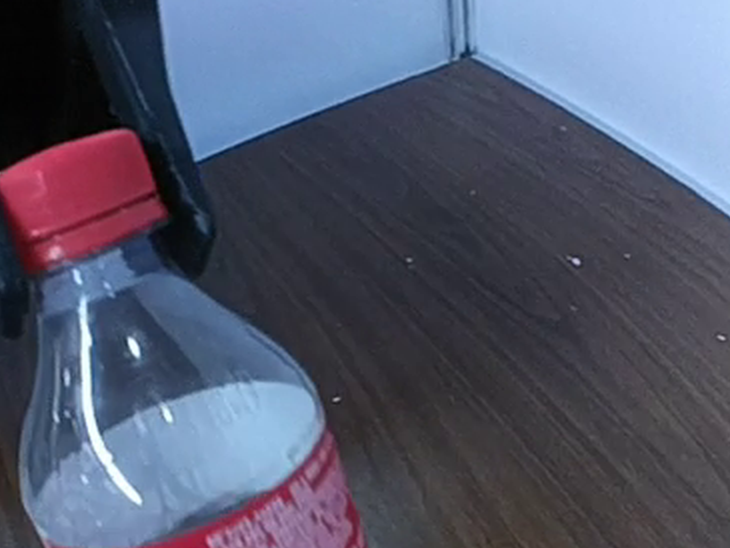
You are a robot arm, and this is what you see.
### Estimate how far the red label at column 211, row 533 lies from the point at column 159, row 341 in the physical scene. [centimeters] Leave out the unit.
3.3

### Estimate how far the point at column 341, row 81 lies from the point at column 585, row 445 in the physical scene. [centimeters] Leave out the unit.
56.5

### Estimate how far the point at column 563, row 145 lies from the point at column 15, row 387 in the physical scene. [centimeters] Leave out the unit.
57.7

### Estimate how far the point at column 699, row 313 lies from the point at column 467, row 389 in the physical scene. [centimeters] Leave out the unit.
20.8

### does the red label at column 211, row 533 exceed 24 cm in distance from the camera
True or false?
False.

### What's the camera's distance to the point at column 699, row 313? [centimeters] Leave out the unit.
50.5

